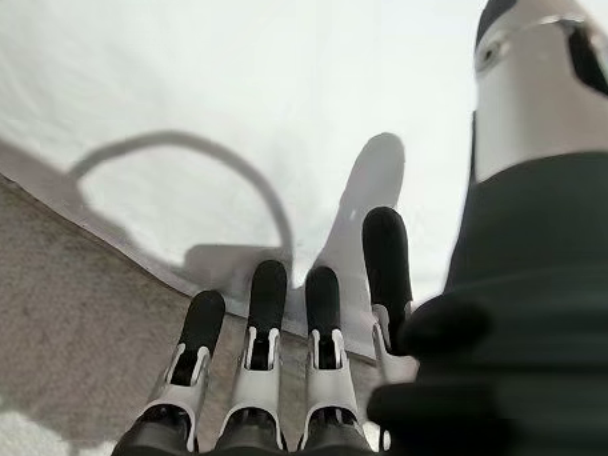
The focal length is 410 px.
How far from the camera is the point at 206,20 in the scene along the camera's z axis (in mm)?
167

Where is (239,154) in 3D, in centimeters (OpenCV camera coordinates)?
(-2.7, -3.1, 16.7)

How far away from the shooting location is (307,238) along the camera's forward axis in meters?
0.168

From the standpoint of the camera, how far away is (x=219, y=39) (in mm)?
168

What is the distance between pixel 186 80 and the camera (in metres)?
0.165

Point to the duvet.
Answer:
(271, 40)

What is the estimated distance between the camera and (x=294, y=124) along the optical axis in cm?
17.0

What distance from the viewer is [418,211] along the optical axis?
175mm

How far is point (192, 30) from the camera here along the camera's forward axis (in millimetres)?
166

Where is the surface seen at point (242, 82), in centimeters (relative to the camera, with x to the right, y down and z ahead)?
(-2.6, -6.0, 16.8)

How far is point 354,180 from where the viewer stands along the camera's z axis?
172mm
